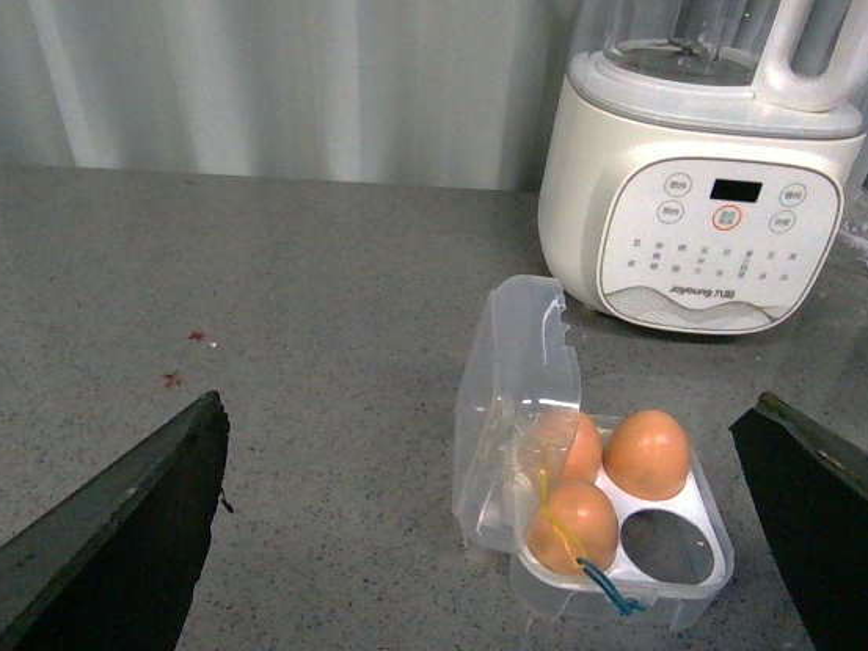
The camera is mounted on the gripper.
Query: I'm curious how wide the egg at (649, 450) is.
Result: 4.1 cm
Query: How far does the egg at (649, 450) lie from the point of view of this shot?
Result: 31.6 cm
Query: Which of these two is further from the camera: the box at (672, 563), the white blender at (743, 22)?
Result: The white blender
